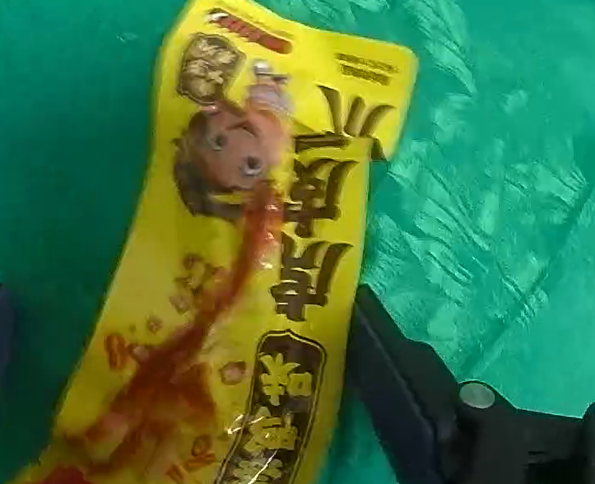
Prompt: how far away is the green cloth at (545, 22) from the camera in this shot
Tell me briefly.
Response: 6.3 inches, roughly.

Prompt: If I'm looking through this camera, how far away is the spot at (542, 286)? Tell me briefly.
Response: Roughly 5.5 inches from the viewpoint.

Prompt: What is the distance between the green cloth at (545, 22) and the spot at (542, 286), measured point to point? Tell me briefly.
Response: Close to 3.7 inches.

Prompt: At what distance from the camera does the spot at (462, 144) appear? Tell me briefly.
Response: Looks like 5.5 inches.

